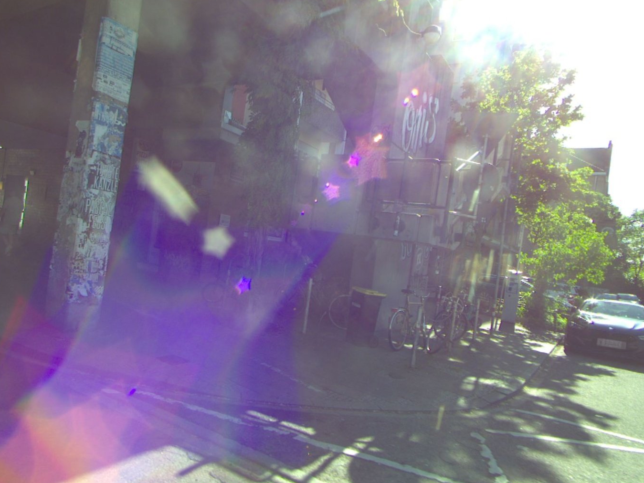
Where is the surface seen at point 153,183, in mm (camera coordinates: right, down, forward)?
(-4670, -1532, 12643)

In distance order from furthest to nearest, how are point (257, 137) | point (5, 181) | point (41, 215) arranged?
1. point (5, 181)
2. point (41, 215)
3. point (257, 137)

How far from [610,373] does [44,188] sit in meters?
16.7

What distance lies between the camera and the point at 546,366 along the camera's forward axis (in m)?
9.94

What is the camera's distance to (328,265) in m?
11.1

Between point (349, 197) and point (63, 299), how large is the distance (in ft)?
15.3

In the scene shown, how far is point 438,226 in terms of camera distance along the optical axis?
24.7 feet

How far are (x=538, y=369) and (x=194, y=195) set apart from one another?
8463mm

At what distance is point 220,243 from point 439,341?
5.96m

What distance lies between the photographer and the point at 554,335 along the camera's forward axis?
49.5 ft

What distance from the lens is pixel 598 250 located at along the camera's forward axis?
16326 millimetres

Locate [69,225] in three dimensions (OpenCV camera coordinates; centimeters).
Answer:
(-316, -20, 559)

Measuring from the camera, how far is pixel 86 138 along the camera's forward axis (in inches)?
218

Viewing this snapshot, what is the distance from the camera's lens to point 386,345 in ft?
27.5

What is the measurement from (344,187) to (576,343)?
25.5 feet

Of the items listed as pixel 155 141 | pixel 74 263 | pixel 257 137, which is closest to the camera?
pixel 74 263

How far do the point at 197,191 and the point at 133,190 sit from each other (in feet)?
9.13

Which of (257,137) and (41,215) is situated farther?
(41,215)

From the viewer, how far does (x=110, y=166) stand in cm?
580

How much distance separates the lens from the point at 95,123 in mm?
5547

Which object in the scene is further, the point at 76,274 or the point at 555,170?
the point at 555,170

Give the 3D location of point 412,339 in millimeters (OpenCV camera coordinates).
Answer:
(1570, 1666, 8499)

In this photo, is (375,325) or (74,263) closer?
(74,263)
